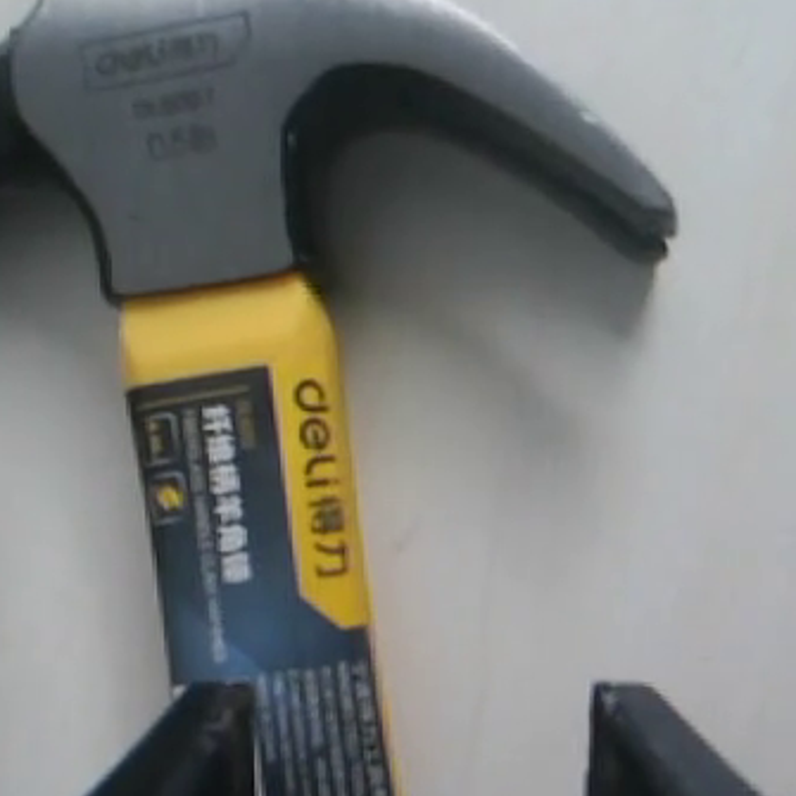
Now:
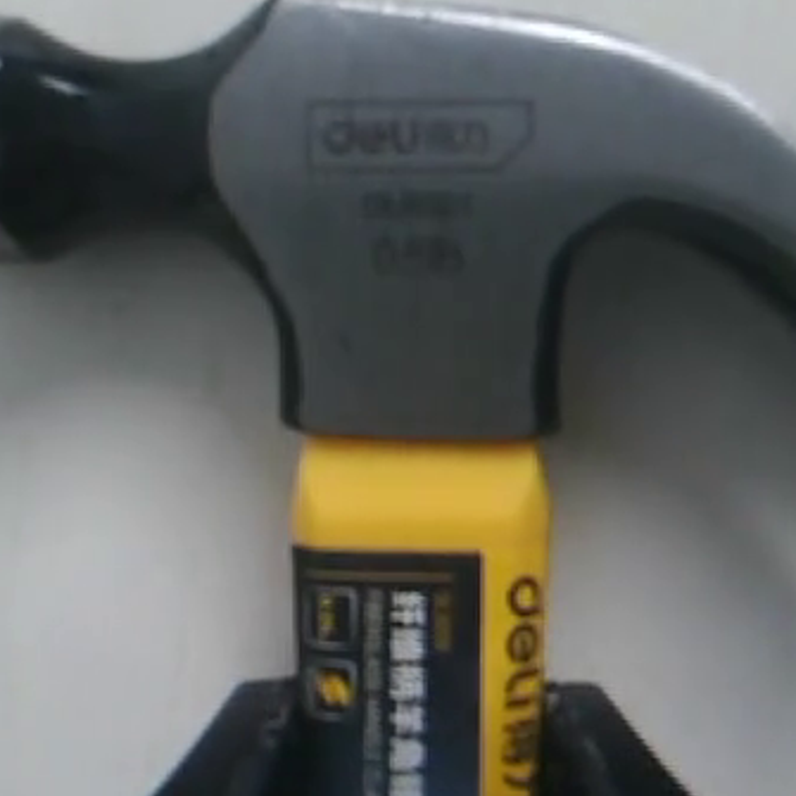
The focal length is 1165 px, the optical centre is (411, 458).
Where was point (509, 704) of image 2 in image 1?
moved
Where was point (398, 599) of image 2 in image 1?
moved
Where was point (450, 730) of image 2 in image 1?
moved
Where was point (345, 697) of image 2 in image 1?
moved
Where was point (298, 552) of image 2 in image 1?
moved
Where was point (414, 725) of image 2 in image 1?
moved
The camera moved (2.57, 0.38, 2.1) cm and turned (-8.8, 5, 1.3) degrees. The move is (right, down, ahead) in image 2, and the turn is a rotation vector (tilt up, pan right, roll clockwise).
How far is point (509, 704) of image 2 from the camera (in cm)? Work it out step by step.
In image 1: it moved, so can't triangulate
Estimated depth ~ 10.4 cm
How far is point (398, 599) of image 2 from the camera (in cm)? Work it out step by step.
In image 1: it moved, so can't triangulate
Estimated depth ~ 10.2 cm
